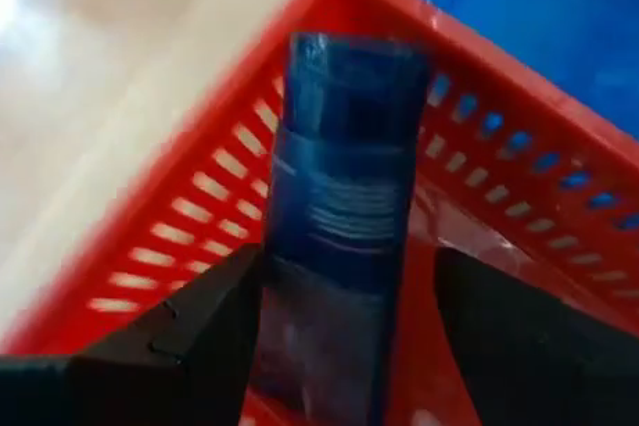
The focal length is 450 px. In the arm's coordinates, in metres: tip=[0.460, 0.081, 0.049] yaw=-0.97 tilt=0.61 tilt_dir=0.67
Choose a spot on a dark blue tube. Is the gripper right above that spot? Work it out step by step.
Dark blue tube: pixel (338, 210)
Going straight down, the gripper lands at: (350, 264)
Error right in the picture: about -0.004 m
Error up in the picture: about 0.009 m
Picture right, in the arm's axes = (cos(yaw), sin(yaw)) = (cos(-0.97), sin(-0.97)) = (0.565, -0.825)
Picture up, in the arm's axes = (-sin(yaw), cos(yaw)) = (0.825, 0.565)
Move = error right * picture right + error up * picture up = -0.004 * (0.565, -0.825) + 0.009 * (0.825, 0.565) = (0.005, 0.008) m
Goal = tip + move = (0.460, 0.081) + (0.005, 0.008) = (0.465, 0.089) m
Length of the move = sqrt(0.005^2 + 0.008^2) = 0.009 m
Lined up (within 0.02 m)? 0.009 < 0.02, so yes
